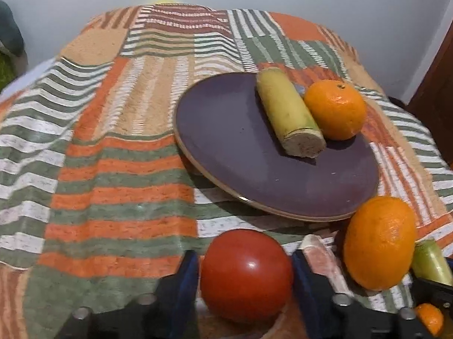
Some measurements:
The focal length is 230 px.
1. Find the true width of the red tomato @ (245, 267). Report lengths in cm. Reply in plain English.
About 4.1cm.
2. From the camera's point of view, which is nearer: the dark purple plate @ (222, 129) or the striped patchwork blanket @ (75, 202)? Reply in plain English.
The striped patchwork blanket, by the look of it.
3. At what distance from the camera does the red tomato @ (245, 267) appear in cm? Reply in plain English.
I'd estimate 9.3cm.
